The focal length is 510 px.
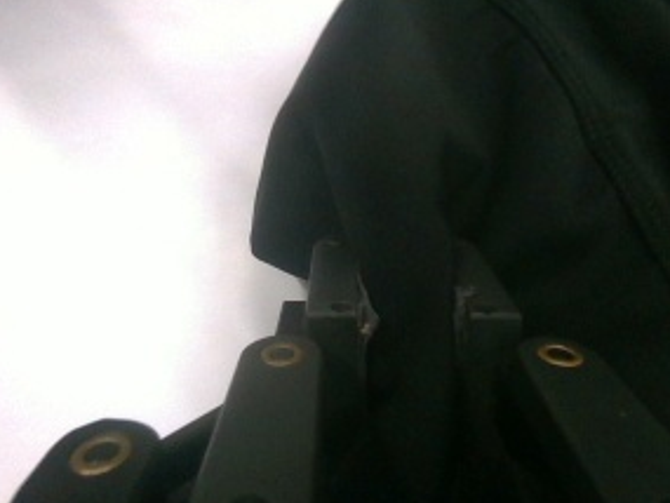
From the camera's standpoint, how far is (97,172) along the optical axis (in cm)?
15.1

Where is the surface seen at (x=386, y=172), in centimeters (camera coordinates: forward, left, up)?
(9.2, -0.9, 1.4)

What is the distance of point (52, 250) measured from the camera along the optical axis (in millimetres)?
141

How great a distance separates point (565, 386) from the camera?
0.216 ft

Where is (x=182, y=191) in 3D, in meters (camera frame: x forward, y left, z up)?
(0.148, 0.044, 0.017)

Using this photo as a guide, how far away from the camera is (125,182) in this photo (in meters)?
0.149

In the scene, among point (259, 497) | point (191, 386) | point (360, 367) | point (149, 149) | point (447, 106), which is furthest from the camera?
point (149, 149)

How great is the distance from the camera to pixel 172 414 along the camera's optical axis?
0.410 ft

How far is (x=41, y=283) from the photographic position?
0.138m

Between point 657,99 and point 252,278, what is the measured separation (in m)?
0.112

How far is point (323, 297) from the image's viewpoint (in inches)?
3.33

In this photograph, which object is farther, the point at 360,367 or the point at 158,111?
the point at 158,111

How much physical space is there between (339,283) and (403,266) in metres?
0.011

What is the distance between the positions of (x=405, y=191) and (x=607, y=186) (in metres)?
0.050

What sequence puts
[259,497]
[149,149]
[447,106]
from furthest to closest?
[149,149], [447,106], [259,497]

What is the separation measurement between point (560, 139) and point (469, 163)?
0.079 ft

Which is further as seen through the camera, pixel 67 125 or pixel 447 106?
pixel 67 125

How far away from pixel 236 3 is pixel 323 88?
0.321 ft

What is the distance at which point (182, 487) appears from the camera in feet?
0.206

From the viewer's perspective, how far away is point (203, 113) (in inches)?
6.24

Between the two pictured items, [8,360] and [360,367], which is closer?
[360,367]

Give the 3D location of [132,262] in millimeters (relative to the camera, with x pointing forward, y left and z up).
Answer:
(140, 55, -3)

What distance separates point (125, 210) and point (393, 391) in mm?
100
